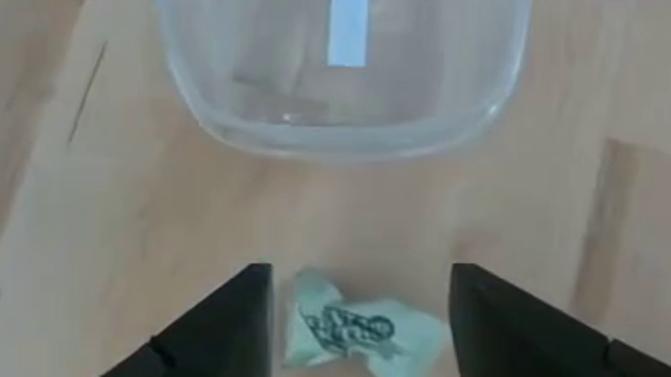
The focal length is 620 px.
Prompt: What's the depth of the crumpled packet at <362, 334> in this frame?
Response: About 17.7cm.

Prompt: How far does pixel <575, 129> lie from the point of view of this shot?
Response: About 19.4cm.

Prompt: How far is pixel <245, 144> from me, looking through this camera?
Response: About 19.4cm.

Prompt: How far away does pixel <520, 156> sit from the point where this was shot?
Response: About 19.3cm.

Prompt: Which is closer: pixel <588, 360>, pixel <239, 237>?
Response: Pixel <588, 360>.

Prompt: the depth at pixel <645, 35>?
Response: About 19.9cm.

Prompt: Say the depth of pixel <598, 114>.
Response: About 19.5cm.

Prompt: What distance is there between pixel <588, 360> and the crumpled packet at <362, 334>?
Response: About 11.1cm.

